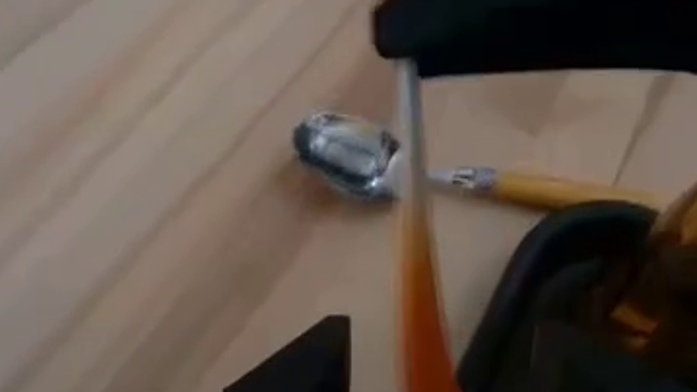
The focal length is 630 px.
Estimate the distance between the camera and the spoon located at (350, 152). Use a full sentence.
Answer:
The spoon located at (350, 152) is at a depth of 26.7 cm.
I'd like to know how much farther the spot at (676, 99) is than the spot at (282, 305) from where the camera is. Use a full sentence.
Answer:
In this image, the spot at (676, 99) is behind the spot at (282, 305) by roughly 10.6 cm.
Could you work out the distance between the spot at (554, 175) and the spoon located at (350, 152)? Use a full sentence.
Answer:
The spoon located at (350, 152) lies at a distance from the spot at (554, 175) of about 11.2 cm.
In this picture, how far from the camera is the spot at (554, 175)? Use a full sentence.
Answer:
The camera sees the spot at (554, 175) at a depth of 31.1 cm.
